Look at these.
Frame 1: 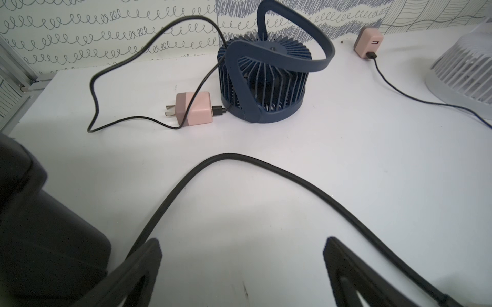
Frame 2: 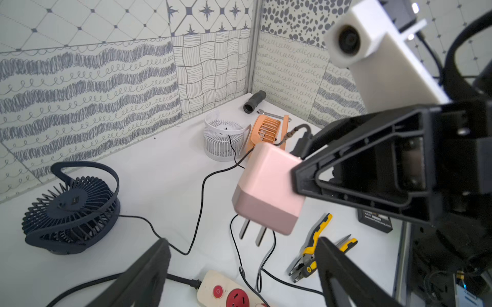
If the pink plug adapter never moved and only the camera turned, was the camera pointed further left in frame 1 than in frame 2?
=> yes
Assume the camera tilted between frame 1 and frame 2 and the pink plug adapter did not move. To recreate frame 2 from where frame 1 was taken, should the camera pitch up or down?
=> up
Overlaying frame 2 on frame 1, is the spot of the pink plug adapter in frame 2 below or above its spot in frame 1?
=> below
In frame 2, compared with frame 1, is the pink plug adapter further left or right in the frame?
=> left
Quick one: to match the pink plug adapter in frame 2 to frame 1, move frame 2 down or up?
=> up
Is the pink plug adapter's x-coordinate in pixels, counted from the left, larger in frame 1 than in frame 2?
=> yes
